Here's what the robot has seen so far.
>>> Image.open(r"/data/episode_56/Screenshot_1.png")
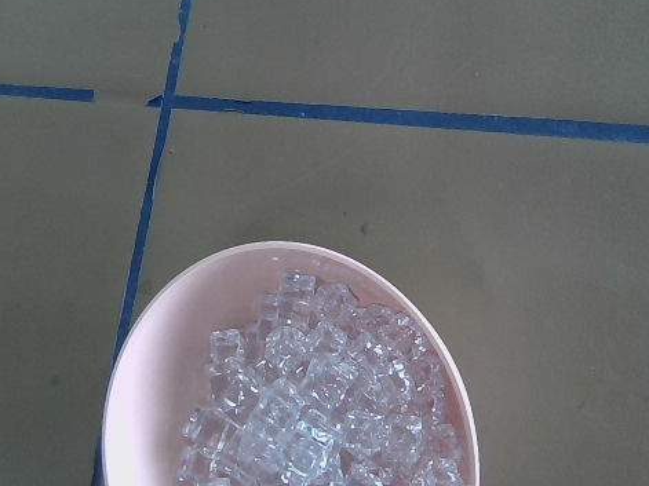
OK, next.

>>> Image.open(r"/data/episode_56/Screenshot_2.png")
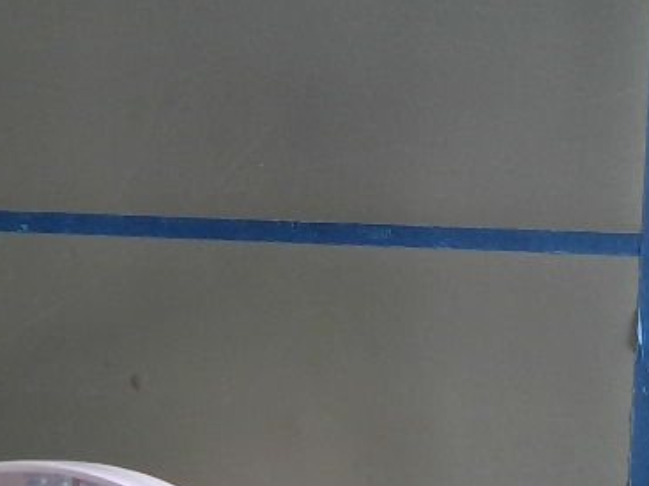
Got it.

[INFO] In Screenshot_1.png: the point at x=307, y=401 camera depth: 363 mm.
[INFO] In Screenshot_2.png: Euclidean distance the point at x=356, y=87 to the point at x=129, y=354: 164 mm.
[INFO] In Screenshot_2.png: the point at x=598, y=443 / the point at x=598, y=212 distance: 104 mm.
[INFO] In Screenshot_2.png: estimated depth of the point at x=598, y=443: 353 mm.
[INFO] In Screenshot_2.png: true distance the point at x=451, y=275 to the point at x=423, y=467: 90 mm.
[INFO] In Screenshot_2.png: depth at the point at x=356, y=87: 383 mm.
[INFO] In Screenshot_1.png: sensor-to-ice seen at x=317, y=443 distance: 356 mm.
